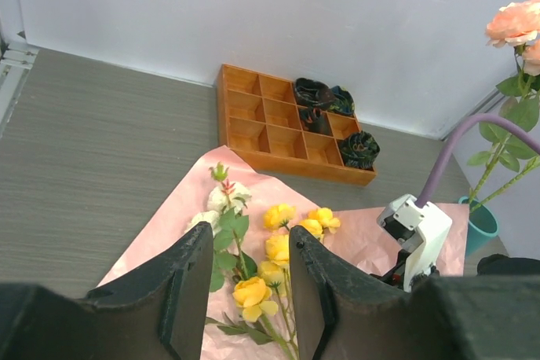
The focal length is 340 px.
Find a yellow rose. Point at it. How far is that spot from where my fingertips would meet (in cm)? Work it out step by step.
Where the fingertips would meet: at (249, 231), depth ≈ 14.9 cm
Yellow rose: at (251, 295), depth ≈ 47.7 cm
Ahead = object depth − fingertip depth = 47.7 − 14.9 = 32.8 cm
Right of the fingertips ≈ -0.2 cm
Down from the fingertips ≈ 12.9 cm
Total distance = √(ahead² + right² + down²) = √(32.8² + (-0.2)² + 12.9²) = 35.2 cm
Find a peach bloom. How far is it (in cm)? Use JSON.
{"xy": [526, 19], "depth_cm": 41.1}
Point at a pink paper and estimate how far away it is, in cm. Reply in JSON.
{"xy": [235, 358], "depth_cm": 46.7}
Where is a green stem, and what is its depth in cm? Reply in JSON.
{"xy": [272, 332], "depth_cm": 49.7}
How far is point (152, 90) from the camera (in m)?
0.710
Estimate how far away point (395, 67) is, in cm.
83.2
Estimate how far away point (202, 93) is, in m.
0.758
